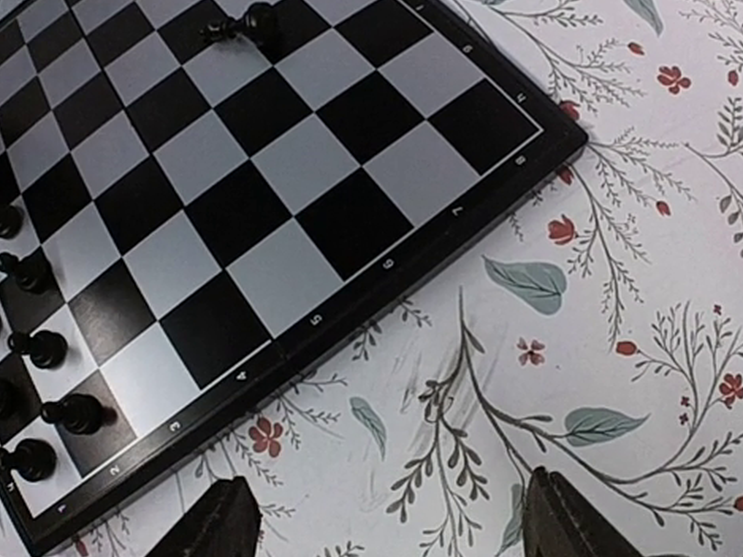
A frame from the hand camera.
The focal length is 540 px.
Determine the axial distance between the fingertips and the floral table cover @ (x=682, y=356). Answer in inches. Leave out the unit.
Answer: 3
how much to nudge the hand left or right for the floral table cover
Answer in inches. Leave out the unit. Positive means left.
Answer: -5
how far do the fingers have to go forward to get to the black-and-grey chessboard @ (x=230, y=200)
Answer in inches. Leave out the unit.
Answer: 5
Calculate the tool-frame translation, excluding approach, that aligns the gripper with the black-and-grey chessboard. Answer in inches. Leave out the unit. Positive means left and down.
Answer: 2, 0
